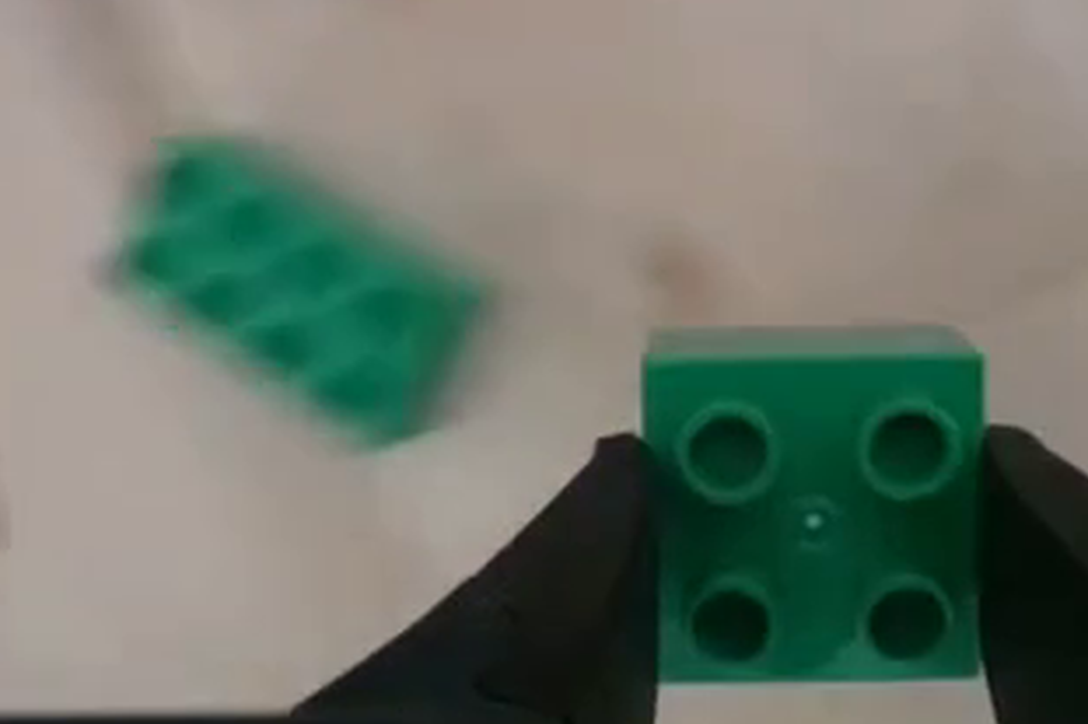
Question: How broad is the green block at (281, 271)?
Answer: 33 mm

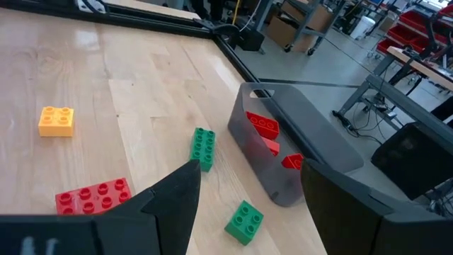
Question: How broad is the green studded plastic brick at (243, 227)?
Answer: 31 mm

